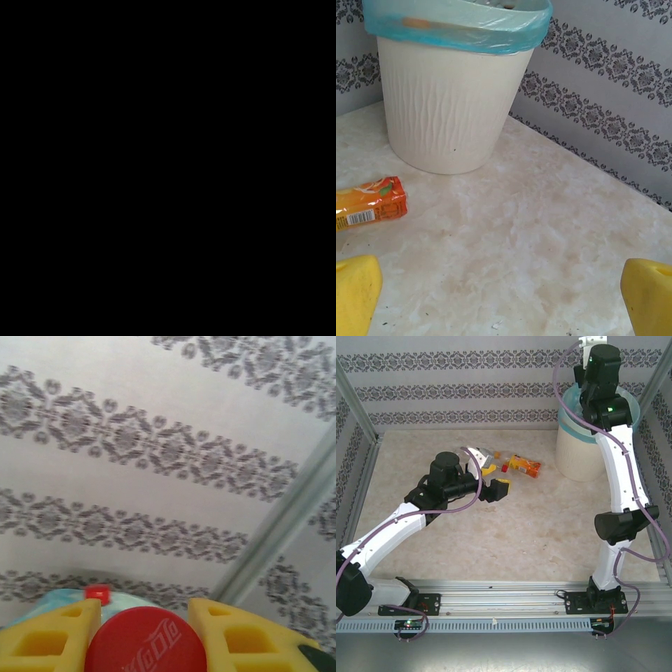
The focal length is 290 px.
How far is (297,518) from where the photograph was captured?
1.474 ft

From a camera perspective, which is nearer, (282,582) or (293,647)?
(293,647)

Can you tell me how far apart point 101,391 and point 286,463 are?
27.4 centimetres

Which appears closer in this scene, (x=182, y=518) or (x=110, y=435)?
(x=110, y=435)

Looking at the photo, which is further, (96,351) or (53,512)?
(53,512)

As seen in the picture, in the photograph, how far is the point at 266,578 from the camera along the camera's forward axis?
49.6 centimetres

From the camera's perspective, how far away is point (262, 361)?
0.326 m

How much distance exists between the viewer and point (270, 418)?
0.371 m

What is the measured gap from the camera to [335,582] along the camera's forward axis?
398 millimetres

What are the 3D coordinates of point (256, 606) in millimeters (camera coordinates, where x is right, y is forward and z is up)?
(149, 503, -174)

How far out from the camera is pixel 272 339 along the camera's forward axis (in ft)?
1.037

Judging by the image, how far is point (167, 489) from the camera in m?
0.388

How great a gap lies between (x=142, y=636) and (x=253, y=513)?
0.413 metres

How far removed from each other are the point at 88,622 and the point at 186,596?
19.35 inches

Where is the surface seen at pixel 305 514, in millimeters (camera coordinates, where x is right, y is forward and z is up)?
(202, 444, -16)

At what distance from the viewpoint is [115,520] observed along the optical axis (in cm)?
39.5

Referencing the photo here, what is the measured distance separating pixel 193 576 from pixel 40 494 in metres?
0.299

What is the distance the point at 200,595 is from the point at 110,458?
13.33 inches

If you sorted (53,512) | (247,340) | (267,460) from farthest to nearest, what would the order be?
(267,460), (53,512), (247,340)

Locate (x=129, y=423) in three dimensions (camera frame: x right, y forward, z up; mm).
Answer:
(-43, 321, 90)

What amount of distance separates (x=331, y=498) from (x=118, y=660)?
0.429m

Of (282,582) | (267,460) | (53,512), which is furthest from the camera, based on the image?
(282,582)

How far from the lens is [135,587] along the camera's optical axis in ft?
1.601
